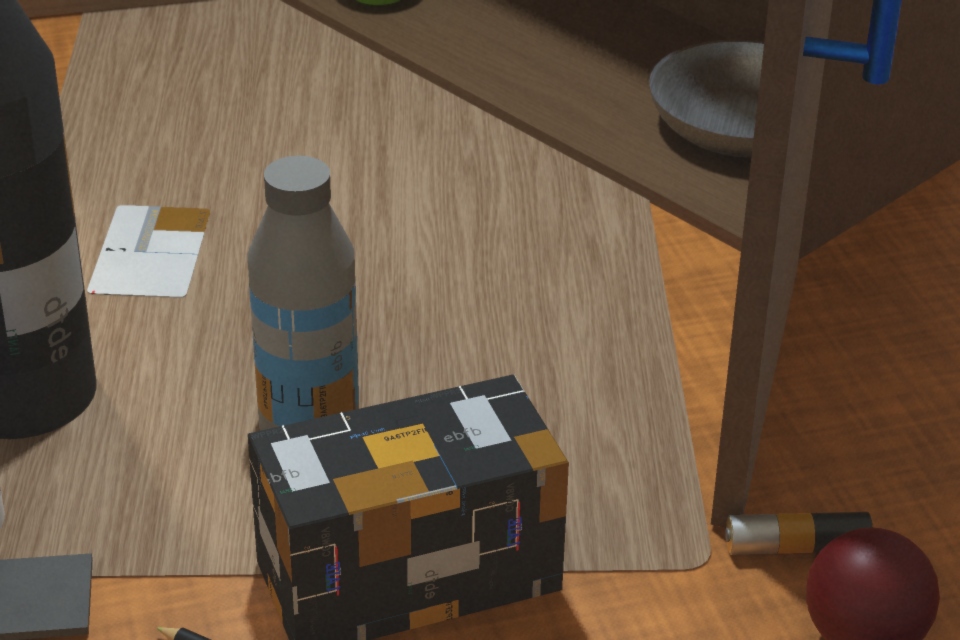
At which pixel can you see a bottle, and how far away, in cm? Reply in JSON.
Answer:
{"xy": [302, 299], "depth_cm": 91.4}

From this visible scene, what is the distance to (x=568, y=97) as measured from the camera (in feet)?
4.042

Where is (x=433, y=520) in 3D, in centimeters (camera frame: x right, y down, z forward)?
(-2.0, 8.5, 84.1)

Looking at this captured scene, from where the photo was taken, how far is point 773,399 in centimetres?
101.0

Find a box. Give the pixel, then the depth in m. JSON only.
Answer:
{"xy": [409, 511], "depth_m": 0.833}

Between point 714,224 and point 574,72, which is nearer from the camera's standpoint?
point 714,224

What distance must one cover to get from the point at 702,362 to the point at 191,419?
0.264 metres

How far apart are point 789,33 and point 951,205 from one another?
1.363ft

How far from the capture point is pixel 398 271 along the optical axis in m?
1.094

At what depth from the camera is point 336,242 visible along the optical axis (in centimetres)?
91.4

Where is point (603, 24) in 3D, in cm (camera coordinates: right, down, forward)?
(8.1, -19.4, 130.8)

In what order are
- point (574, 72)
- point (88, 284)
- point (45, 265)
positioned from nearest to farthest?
point (45, 265)
point (88, 284)
point (574, 72)

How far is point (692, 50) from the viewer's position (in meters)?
1.222

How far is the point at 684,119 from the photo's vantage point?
3.783 ft

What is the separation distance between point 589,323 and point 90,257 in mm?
280

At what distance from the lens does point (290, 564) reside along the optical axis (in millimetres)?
828

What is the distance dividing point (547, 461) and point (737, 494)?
0.372ft

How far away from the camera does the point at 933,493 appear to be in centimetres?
95.4

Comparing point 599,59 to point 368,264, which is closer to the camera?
point 368,264
